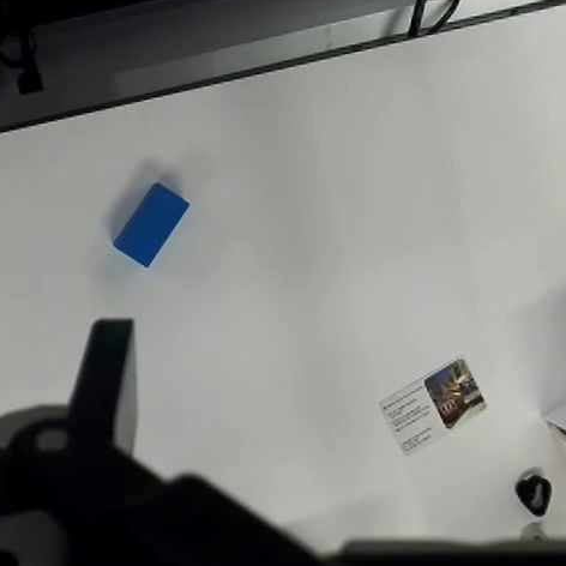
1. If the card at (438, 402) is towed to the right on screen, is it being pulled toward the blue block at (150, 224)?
no
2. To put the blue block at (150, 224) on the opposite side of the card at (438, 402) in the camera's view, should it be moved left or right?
right
